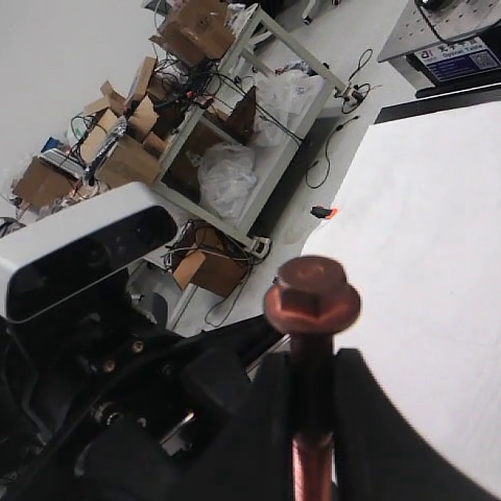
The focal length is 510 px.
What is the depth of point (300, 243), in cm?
235.5
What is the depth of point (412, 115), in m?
0.747
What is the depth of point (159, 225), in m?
0.179
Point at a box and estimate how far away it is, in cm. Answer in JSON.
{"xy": [42, 185], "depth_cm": 278.7}
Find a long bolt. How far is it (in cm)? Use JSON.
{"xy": [311, 305], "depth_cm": 9.7}
